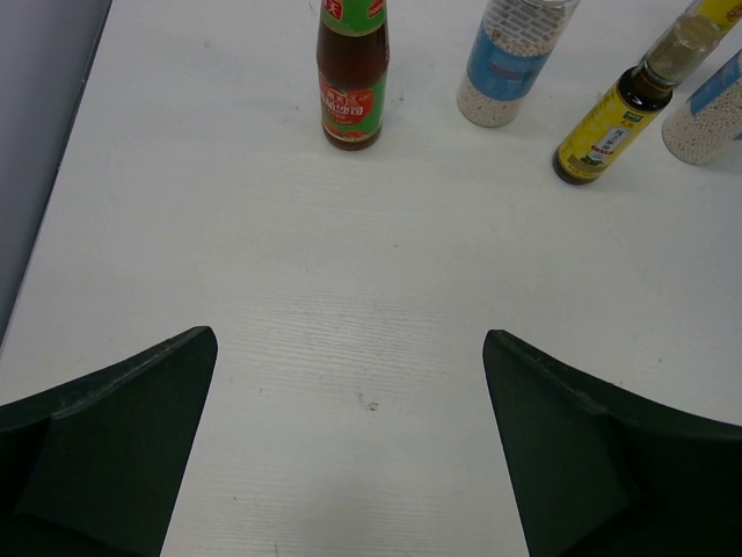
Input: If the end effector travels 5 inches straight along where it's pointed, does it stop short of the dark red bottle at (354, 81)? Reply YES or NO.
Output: YES
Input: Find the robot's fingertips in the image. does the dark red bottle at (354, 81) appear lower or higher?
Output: higher
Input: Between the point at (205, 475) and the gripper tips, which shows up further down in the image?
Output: the point at (205, 475)
